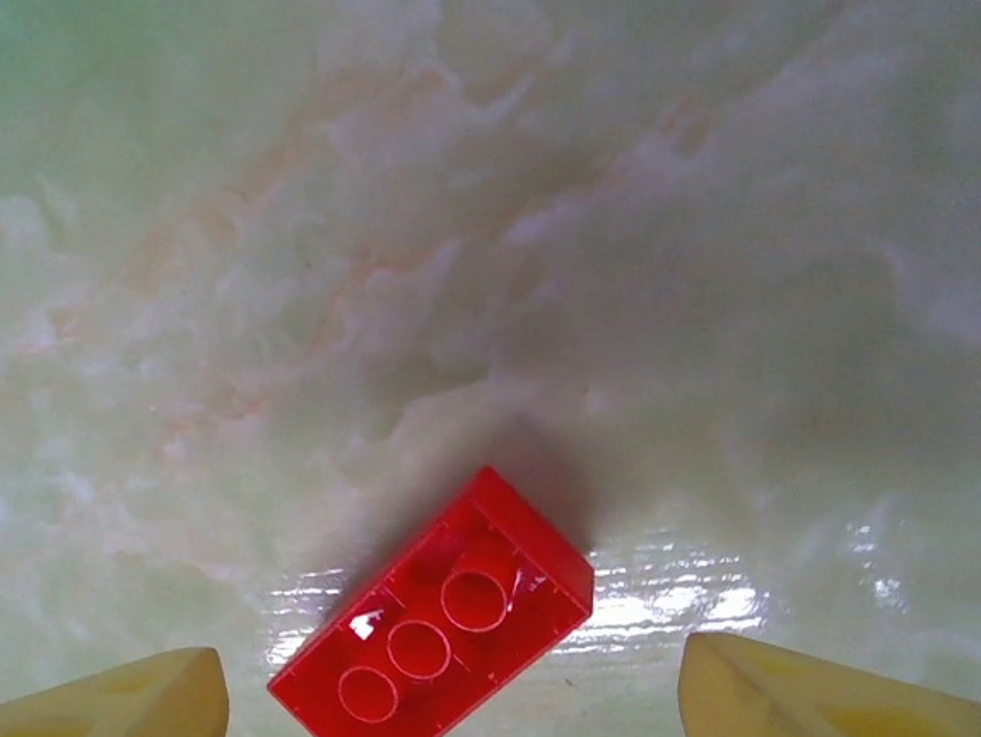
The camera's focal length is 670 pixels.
forward gap from the gripper tips along the tool axis to the lone red lego at pixel (434, 624) (cm) ... 3.0
